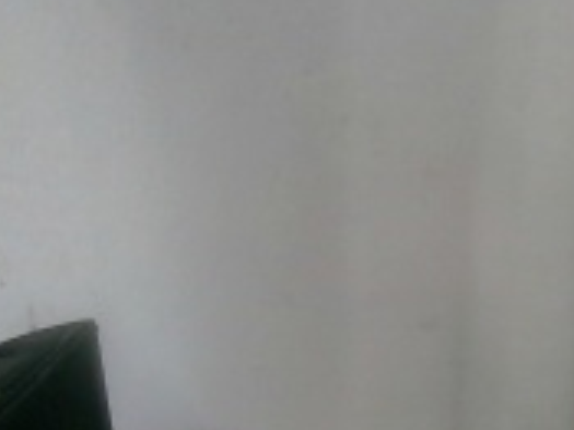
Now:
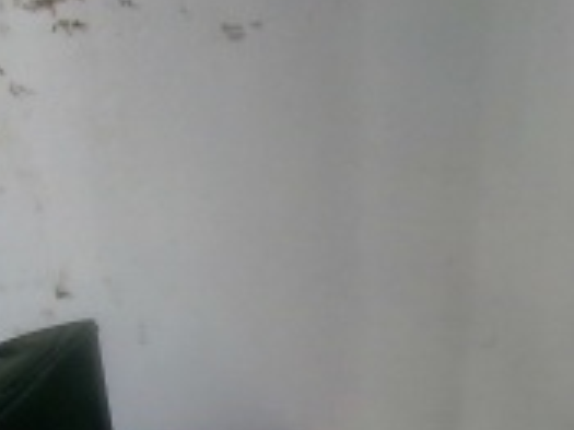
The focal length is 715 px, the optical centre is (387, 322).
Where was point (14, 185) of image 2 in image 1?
out of view
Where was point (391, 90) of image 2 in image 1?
[309, 29]
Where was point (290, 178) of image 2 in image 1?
[194, 136]
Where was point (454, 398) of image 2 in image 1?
[391, 391]
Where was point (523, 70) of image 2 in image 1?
[460, 5]
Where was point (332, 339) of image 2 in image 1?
[251, 324]
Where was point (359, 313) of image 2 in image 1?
[280, 293]
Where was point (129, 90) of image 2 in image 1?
[1, 30]
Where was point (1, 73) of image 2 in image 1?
out of view
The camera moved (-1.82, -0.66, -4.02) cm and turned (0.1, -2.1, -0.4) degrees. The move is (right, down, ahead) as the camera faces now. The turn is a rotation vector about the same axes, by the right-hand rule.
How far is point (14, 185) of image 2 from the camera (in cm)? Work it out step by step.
Same point in image 1: out of view, so can't triangulate
Depth ≈ 31.2 cm
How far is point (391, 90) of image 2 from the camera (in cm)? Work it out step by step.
Same point in image 1: (309, 29)
Lens distortion: small
Corrected for the turn = (309, 29) rotated by (-0.1, 2.1, 0.4) degrees = (338, 31)
Disparity in y = 31 − 90 = -59 px
Pixels from centre = 31 − 322 = -291 px
Depth = (focal length × move down − pixels from centre × move ahead) / disparity = (715 × (-0.66) − (-291) × (-4.02)) / (-59) = (-471.9 − 1169.82) / (-59) = -1641.72 / (-59) = 27.8 cm
